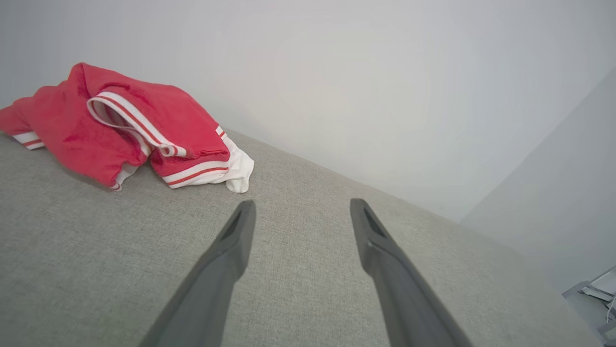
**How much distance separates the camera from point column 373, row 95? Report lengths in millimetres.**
557 mm

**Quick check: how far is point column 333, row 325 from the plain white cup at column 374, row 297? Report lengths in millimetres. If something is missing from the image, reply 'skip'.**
skip

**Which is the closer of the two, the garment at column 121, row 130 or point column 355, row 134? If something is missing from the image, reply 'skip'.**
The garment at column 121, row 130

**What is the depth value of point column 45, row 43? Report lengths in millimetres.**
467 mm

